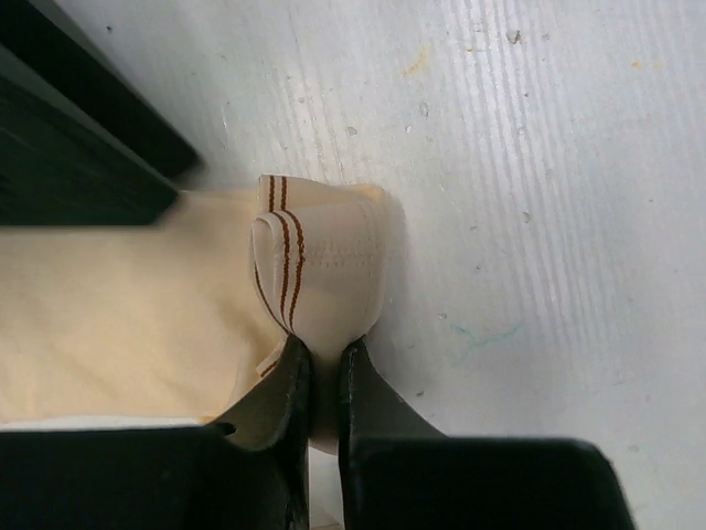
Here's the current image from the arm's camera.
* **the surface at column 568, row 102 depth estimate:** 13.6 centimetres.
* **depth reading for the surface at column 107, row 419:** 16.9 centimetres.
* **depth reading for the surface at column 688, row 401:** 14.5 centimetres.
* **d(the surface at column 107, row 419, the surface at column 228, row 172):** 10.9 centimetres.
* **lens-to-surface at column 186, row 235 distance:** 15.1 centimetres.
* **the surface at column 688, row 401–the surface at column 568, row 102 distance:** 10.9 centimetres.
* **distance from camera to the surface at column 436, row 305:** 15.0 centimetres.
